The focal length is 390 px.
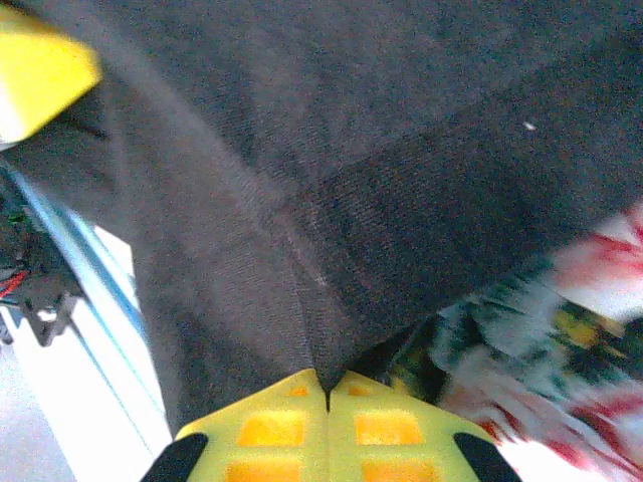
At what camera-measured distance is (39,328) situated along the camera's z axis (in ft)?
1.083

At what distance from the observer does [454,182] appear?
9.4 cm

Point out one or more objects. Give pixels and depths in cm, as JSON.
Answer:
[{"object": "red-and-white graphic", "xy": [563, 331], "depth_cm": 9.1}]

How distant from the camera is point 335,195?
9.2cm

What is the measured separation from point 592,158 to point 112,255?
30.2cm

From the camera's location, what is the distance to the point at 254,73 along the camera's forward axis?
0.101m

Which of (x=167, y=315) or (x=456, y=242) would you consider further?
(x=167, y=315)

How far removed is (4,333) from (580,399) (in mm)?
479

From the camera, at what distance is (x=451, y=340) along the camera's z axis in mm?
112

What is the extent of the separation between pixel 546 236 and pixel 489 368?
0.118 ft

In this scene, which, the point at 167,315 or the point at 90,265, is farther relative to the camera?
the point at 90,265

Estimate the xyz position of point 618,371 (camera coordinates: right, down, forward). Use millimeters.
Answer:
(61, 26, 80)

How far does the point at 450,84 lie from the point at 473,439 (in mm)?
79

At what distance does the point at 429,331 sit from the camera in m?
0.120

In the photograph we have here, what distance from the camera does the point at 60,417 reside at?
1.067 feet

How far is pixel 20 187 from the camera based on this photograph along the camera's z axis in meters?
0.379

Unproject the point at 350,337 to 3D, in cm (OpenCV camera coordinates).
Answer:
(0.6, 2.1, 8.8)

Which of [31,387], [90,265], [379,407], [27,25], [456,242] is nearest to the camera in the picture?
[379,407]
